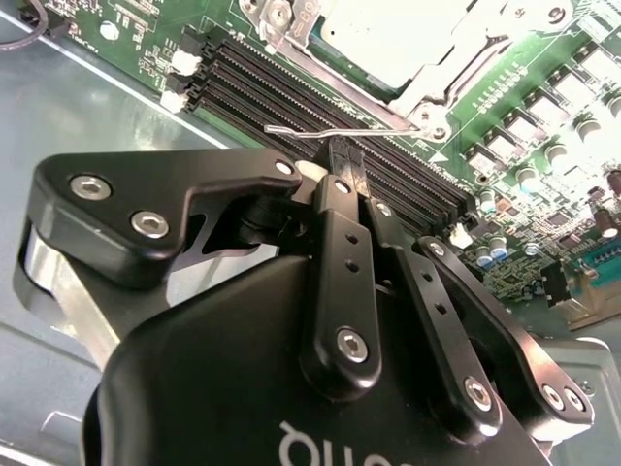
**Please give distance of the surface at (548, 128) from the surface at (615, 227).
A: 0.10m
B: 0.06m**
B

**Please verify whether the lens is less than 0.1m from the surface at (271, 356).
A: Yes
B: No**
A

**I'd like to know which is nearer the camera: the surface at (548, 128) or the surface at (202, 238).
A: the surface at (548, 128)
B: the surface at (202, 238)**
B

